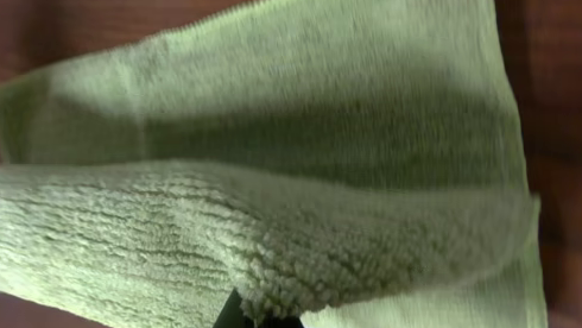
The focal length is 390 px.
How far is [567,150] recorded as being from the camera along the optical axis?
122 mm

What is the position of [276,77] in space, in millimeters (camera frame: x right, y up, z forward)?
(-7, 36, 163)

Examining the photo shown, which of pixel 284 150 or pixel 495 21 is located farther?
pixel 284 150

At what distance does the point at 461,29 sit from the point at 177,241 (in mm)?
116

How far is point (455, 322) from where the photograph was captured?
132 millimetres

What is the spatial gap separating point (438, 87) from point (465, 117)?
13mm

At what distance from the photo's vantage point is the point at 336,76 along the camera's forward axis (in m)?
0.152

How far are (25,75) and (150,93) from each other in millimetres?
122

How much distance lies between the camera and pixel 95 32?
0.213 m

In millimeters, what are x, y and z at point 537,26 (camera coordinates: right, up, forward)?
(74, 42, 125)

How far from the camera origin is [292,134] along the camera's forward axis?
0.526ft

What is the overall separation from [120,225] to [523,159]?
0.134 metres

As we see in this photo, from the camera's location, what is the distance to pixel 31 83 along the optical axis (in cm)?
23.9

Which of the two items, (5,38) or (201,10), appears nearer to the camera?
(201,10)

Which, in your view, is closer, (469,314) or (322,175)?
(469,314)

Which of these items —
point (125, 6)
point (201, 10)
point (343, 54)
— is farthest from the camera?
point (125, 6)

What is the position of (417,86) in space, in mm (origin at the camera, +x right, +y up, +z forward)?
(44, 27, 139)

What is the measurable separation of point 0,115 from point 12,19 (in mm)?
68

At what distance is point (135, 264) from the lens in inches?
4.97

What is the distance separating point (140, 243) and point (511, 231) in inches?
4.54

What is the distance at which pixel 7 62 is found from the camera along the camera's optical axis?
0.842 feet

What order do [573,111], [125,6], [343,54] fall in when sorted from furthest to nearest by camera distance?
[125,6]
[343,54]
[573,111]

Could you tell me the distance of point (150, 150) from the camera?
0.640 ft
